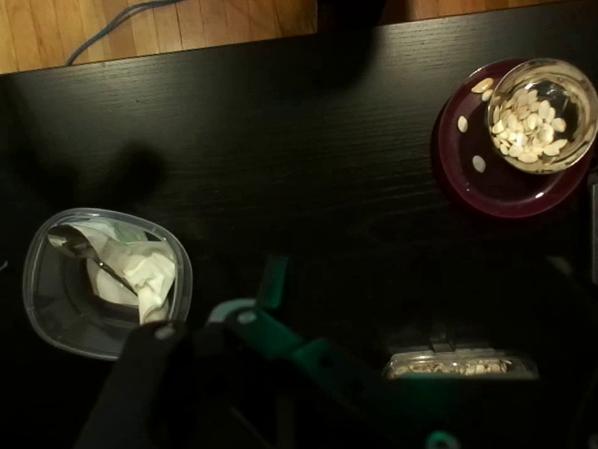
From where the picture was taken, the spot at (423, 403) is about 0.080 meters away.
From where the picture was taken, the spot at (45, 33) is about 1.211 meters away.
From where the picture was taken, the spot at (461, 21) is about 0.528 meters away.
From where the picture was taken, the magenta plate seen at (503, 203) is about 0.532 meters away.
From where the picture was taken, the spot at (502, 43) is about 0.527 meters away.
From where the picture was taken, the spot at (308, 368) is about 0.090 meters away.
